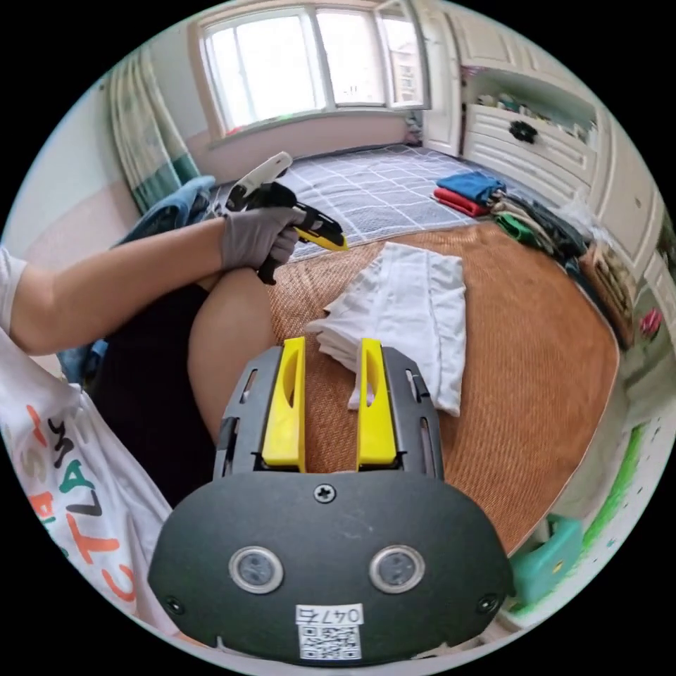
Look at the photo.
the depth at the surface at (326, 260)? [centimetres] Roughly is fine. 38 centimetres
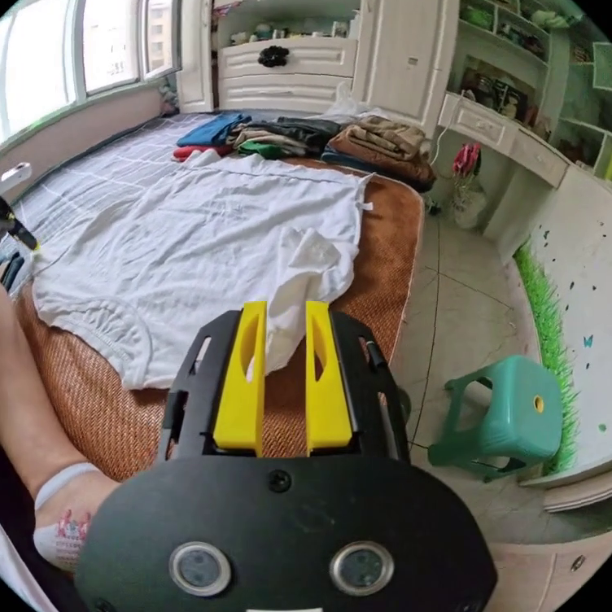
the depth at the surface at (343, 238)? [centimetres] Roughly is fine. 35 centimetres
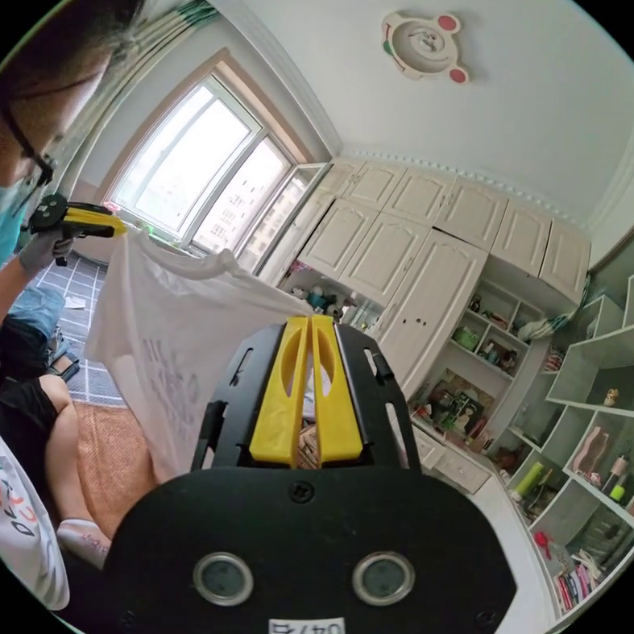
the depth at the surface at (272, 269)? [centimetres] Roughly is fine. 225 centimetres
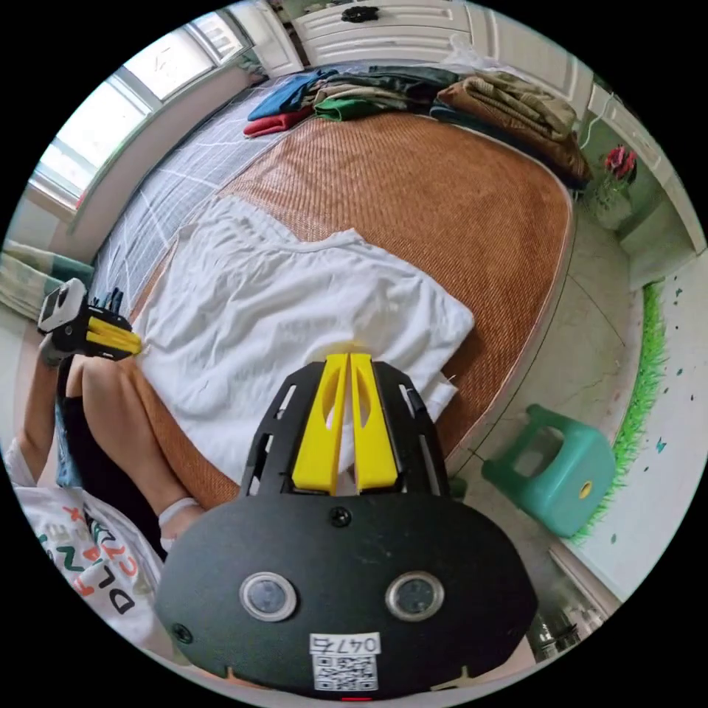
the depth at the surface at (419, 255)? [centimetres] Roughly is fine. 20 centimetres
